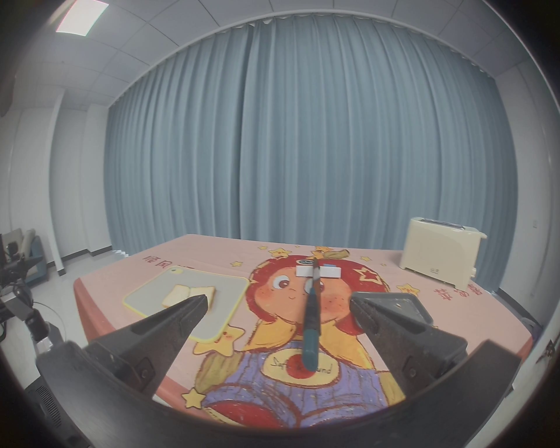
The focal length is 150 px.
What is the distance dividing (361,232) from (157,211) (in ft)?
6.762

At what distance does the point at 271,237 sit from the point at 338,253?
0.709 metres

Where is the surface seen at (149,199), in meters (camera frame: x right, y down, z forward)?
(-1.546, -0.302, 1.438)

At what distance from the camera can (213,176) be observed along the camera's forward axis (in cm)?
116.4

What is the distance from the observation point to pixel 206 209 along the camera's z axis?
128.6cm

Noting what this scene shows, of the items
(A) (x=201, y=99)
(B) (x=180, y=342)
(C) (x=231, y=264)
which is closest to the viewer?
(B) (x=180, y=342)

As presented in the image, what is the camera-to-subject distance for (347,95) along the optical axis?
82.7 cm

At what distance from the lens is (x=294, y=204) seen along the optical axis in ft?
3.574

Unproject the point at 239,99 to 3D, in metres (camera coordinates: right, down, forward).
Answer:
(-0.335, -1.021, 0.998)

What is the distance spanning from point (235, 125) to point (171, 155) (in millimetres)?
799

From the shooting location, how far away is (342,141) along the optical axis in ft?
3.066

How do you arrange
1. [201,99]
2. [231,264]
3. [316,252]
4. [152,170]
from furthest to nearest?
[152,170]
[201,99]
[316,252]
[231,264]

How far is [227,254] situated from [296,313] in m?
0.340

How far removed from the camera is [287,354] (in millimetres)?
173

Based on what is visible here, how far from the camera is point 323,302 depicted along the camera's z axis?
0.285 meters

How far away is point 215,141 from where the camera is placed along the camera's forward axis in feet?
3.635

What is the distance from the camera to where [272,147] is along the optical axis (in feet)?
3.414

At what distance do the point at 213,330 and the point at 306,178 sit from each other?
1022mm

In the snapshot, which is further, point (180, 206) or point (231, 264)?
point (180, 206)

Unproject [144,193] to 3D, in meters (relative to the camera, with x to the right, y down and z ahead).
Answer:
(-1.654, -0.379, 1.445)

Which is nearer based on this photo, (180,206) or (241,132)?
(241,132)

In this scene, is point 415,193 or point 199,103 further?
point 199,103

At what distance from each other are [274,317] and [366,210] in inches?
40.36
